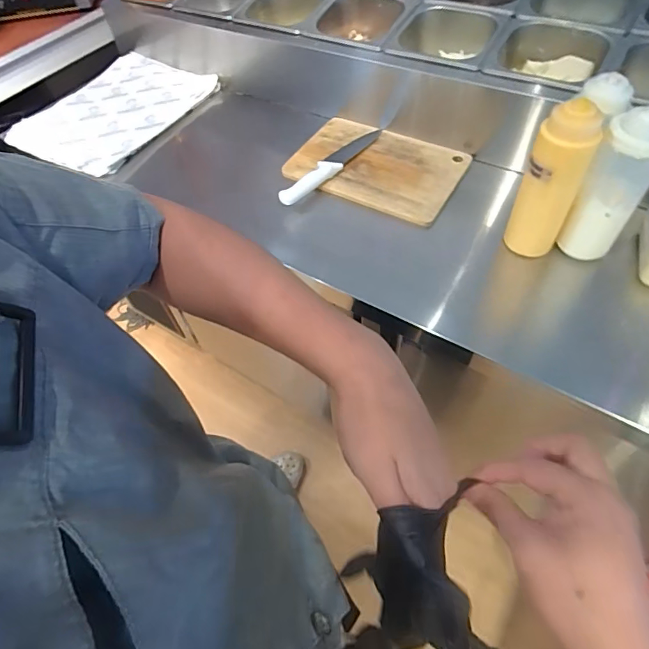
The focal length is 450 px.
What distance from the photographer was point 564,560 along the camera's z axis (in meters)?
0.28

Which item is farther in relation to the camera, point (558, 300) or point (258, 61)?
point (258, 61)

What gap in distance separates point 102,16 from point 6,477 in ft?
4.58

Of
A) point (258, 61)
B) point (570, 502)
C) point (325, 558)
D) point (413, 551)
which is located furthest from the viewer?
point (258, 61)

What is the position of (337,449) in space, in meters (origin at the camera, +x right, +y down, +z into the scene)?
(0.034, 0.351, 1.372)

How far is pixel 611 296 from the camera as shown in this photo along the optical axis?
2.296ft

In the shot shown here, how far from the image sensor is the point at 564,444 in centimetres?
33.4

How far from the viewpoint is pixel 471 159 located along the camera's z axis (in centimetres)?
79.4

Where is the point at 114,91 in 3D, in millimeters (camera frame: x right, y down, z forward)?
(-501, -560, 1008)

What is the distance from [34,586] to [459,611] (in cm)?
21.0

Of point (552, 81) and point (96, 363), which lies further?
point (552, 81)

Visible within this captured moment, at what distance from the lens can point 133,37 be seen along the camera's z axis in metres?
1.17

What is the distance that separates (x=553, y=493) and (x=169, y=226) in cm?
32.8

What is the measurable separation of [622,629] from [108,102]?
1.19m

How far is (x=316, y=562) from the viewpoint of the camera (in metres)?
0.42

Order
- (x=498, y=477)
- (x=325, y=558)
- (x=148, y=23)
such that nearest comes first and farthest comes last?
(x=498, y=477) < (x=325, y=558) < (x=148, y=23)

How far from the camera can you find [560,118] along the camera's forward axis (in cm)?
51.8

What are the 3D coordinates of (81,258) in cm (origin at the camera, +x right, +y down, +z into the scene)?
(-15.5, -4.4, 28.1)

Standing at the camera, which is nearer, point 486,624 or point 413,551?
point 413,551

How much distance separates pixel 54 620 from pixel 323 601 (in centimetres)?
27.9

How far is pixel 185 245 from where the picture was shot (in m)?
0.35

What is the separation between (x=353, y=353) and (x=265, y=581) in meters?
0.17

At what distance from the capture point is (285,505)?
0.42m
